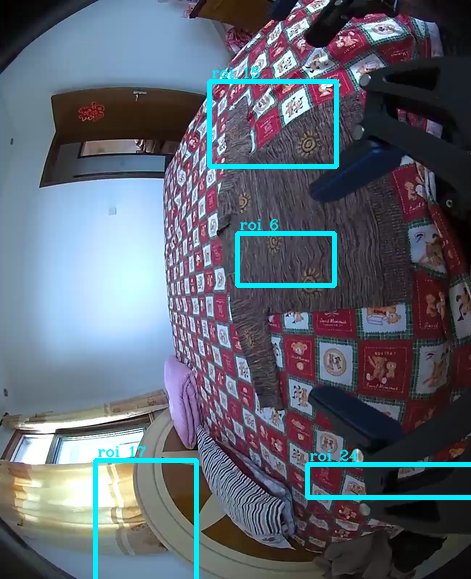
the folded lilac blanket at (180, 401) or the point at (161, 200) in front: The folded lilac blanket at (180, 401)
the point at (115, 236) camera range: 2.08 m
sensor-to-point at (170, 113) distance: 1.91 m
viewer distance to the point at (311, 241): 0.38 m
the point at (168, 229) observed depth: 1.38 m
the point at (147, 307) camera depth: 2.23 m
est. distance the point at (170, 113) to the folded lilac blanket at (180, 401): 3.00 m
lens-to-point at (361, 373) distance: 0.31 m
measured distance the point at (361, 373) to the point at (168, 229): 1.41 m
